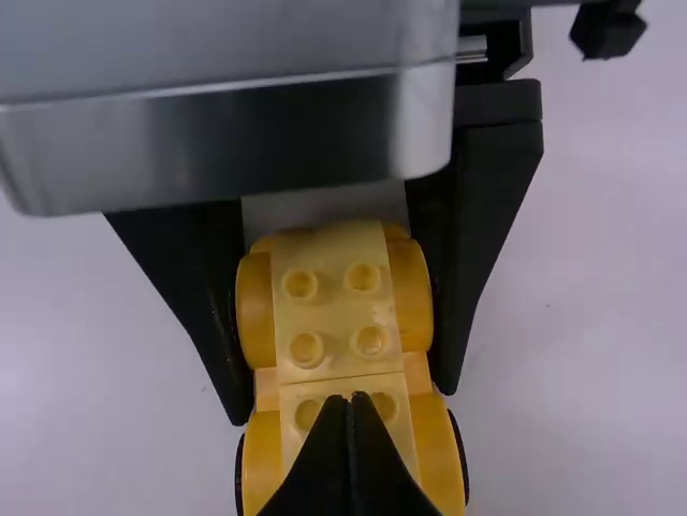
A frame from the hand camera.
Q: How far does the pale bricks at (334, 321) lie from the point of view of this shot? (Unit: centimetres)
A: 10.3 centimetres.
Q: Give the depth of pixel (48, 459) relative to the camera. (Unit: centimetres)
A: Depth: 13.3 centimetres.
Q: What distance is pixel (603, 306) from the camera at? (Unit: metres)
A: Roughly 0.145 metres from the viewpoint.
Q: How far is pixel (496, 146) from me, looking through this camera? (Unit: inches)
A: Close to 3.6 inches.
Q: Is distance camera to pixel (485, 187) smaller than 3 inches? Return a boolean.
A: False
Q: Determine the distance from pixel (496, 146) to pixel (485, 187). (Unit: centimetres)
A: 0.9 centimetres
